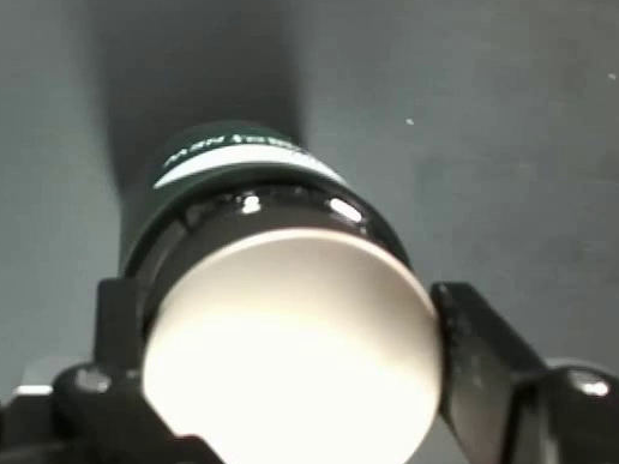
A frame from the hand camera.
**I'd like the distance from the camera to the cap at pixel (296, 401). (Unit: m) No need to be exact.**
0.16

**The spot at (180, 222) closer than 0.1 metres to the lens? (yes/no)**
No.

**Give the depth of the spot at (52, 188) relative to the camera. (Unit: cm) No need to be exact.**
28

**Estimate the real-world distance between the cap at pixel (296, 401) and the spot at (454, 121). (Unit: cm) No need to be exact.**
16

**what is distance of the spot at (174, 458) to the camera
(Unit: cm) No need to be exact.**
10

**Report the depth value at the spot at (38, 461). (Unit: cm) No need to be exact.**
11

